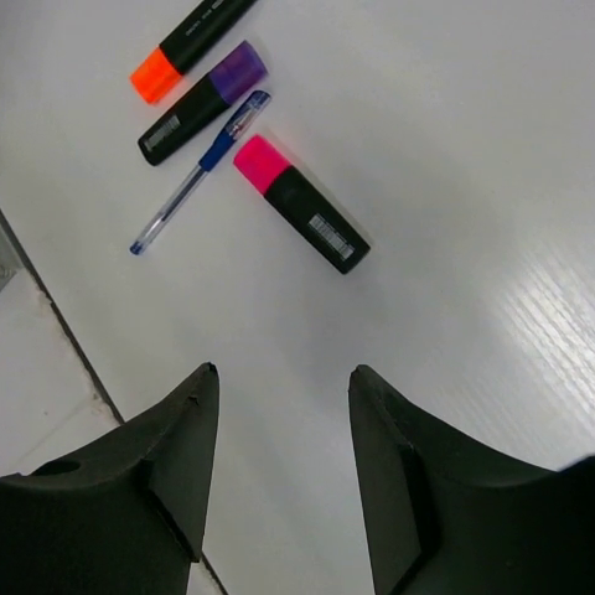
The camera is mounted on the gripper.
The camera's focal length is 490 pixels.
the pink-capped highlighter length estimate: 0.104 m.
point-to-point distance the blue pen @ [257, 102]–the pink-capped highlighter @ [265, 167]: 0.048 m.
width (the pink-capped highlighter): 0.027 m.
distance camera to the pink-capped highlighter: 0.306 m.
